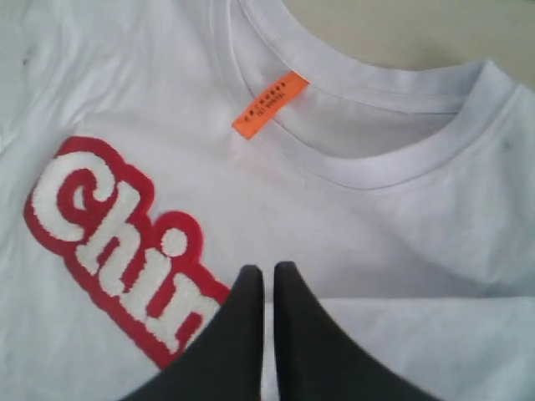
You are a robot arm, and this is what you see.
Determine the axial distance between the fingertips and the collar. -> 10.1cm
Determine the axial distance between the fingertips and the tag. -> 13.9cm
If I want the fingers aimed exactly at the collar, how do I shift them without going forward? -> right 5.2cm and up 0.7cm
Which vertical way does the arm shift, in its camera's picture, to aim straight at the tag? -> up
